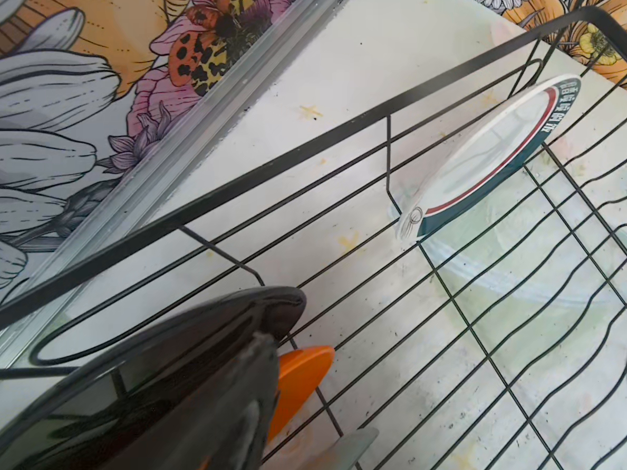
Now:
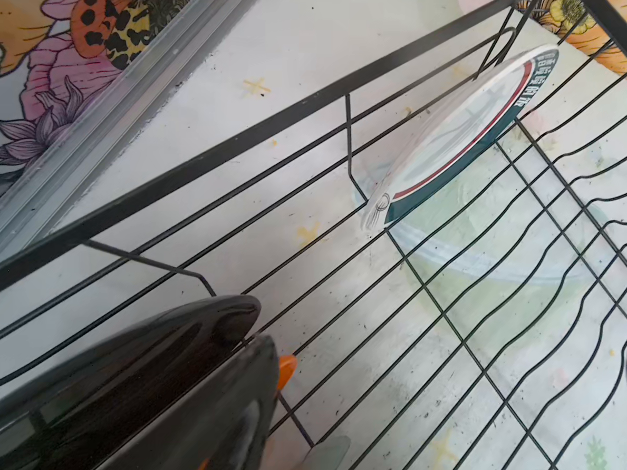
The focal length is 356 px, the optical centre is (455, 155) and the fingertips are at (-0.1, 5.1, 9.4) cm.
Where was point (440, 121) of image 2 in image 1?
[469, 140]
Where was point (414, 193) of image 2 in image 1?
[445, 210]
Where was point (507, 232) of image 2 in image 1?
[533, 253]
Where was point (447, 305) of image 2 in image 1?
[473, 319]
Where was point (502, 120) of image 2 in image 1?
[529, 145]
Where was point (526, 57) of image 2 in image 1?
[547, 84]
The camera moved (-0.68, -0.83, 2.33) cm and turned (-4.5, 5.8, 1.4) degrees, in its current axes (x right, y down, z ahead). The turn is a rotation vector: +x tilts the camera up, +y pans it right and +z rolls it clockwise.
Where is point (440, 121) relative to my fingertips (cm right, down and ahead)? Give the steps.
Same point in image 1: (469, 140)
Lens distortion: small
Corrected for the turn = (469, 140) rotated by (4.5, -5.8, -1.4) degrees = (432, 112)
Shift in y = 112 − 121 = -9 px, too small to triangulate
Depth ≈ 19.3 cm
Right of the camera = (x − centre x) × depth ÷ focal length = (440 − 455) × 19.3 ÷ 356 = -0.8 cm
Down from the camera = (y − centre y) × depth ÷ focal length = (121 − 155) × 19.3 ÷ 356 = -1.8 cm
From the fingertips = (right, down, depth) − fingertips = (-0.8, -1.8, 19.3) − (-0.1, 5.1, 9.4) = (-0.7, -6.9, 9.9) cm
Between the fingers? no
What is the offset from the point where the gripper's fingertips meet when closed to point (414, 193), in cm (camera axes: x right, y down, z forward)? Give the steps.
Same point in image 1: (445, 210)
Lens distortion: small, but non-square pixels can throw off triangulation
Depth ≈ 30.3 cm
Right of the camera ≈ -3.5 cm
Down from the camera ≈ 3.0 cm
From the fingertips = (right, down, depth) − fingertips = (-3.5, 3.0, 30.3) − (-0.1, 5.1, 9.4) = (-3.4, -2.1, 20.9) cm
Between the fingers? no
